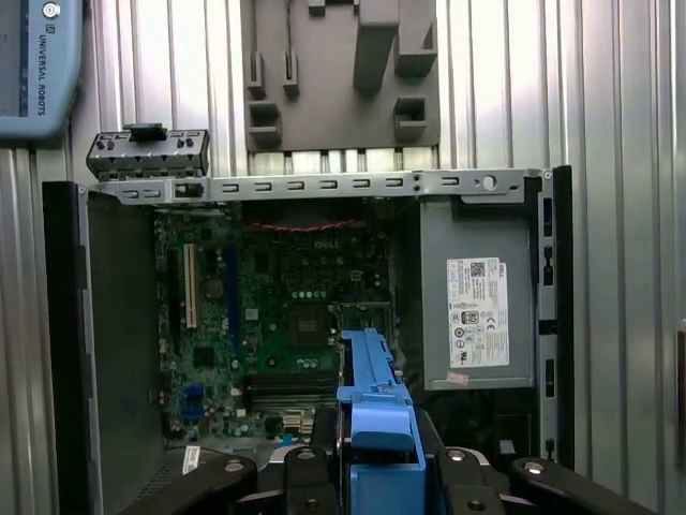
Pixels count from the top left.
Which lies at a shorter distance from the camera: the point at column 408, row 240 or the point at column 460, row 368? point at column 460, row 368
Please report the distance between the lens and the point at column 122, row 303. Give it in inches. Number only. 14.0
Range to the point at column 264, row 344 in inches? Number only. 17.5
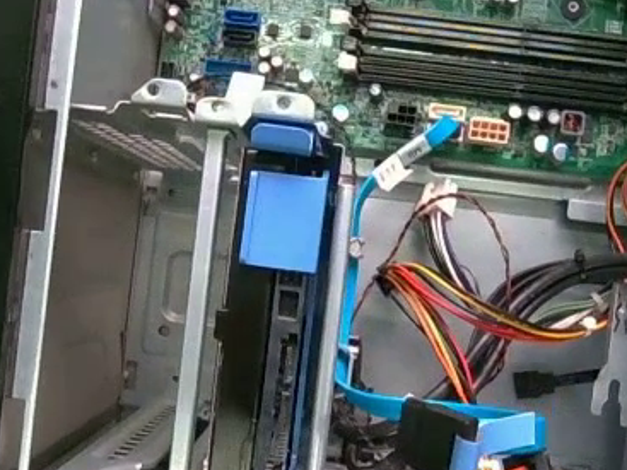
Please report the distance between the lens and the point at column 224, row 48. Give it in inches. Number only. 13.1
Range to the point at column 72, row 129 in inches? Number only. 9.3
